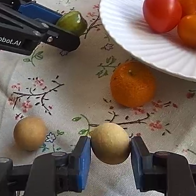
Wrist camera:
What's the distance between the green fruit at pixel x=73, y=21 and the tan round fruit at pixel x=110, y=143? Roughly is fine.
145 mm

How far into the scene is the loose orange at pixel x=133, y=84, counting from the camera? Roughly is fine.
196 mm

Measure the width of the green fruit at pixel x=73, y=21 from the image. Roughly is fine.
27 mm

